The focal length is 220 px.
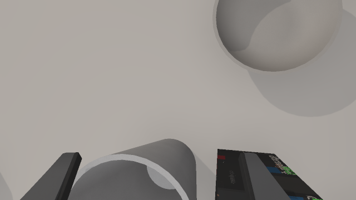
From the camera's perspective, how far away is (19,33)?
254 millimetres

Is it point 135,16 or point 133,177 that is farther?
point 135,16

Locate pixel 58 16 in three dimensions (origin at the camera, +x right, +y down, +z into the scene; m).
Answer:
(-0.131, -0.092, 0.245)

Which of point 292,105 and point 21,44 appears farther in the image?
point 21,44

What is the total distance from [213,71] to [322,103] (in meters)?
0.102

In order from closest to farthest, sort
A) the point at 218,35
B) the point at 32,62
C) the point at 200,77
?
the point at 218,35 < the point at 200,77 < the point at 32,62

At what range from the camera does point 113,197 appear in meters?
0.163

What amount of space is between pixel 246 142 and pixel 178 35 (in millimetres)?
123

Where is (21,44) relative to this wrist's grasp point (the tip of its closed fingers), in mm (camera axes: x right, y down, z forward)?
(-169, -91, 142)

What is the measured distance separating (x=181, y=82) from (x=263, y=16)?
9.7cm

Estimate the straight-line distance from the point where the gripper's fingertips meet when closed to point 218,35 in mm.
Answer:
121

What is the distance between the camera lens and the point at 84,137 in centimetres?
23.9

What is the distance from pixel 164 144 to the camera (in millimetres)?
173

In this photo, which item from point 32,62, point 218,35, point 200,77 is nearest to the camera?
point 218,35

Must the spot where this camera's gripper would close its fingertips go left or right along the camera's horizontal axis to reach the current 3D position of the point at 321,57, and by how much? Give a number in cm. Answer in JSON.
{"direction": "right", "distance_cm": 13.8}

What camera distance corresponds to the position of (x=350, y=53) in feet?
0.639

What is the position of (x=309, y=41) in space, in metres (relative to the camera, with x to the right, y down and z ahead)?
(0.112, -0.050, 0.191)

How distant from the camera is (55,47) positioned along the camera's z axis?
245 mm

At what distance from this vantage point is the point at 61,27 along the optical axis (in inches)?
9.62

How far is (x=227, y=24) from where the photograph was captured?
203mm

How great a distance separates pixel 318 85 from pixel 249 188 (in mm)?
149

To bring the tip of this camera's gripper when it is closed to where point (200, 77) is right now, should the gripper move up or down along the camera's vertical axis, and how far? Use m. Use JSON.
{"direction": "up", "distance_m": 0.049}

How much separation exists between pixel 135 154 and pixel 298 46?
6.63 inches

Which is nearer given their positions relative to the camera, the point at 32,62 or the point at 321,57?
the point at 321,57

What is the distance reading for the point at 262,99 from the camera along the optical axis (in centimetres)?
20.8

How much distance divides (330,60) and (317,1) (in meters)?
0.052

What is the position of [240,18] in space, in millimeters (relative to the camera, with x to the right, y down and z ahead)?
(58, -75, 207)
